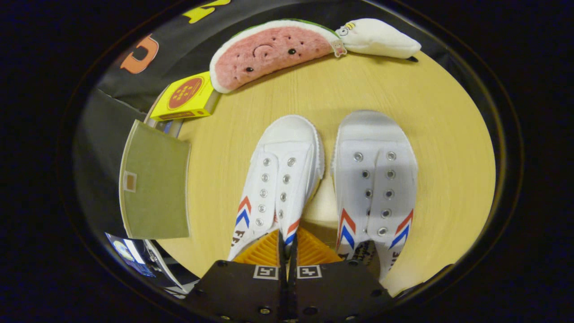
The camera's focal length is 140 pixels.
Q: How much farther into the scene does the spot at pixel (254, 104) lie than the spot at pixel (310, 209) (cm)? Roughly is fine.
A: Approx. 7 cm.
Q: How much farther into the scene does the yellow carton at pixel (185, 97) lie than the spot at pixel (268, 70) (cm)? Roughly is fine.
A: Approx. 5 cm.
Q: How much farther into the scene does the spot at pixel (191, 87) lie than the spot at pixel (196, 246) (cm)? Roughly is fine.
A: Approx. 7 cm.
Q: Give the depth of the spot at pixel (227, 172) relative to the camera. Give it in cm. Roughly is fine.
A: Approx. 21 cm.
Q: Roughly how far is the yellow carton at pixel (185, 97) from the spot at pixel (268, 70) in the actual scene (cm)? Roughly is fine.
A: Approx. 25 cm.
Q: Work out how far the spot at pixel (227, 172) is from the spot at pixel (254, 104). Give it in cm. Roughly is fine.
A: Approx. 14 cm.
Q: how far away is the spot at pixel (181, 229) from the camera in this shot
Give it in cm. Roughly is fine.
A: Approx. 22 cm.
